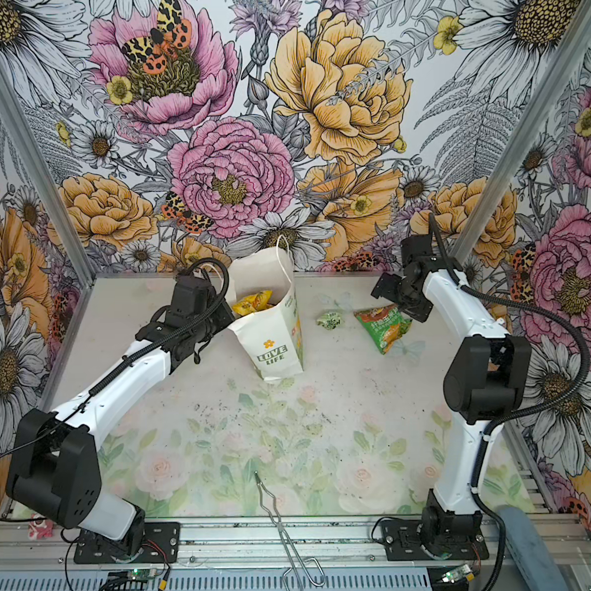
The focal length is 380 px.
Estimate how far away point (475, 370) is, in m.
0.553
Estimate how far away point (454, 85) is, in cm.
85.0
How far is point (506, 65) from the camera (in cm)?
81.9
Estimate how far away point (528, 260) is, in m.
0.926
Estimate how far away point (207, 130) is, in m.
0.920
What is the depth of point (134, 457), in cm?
86.6
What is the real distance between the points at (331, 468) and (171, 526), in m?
0.362
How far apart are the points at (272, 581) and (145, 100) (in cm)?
104.6
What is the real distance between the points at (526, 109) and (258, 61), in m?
0.630
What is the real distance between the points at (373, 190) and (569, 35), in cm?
47.1
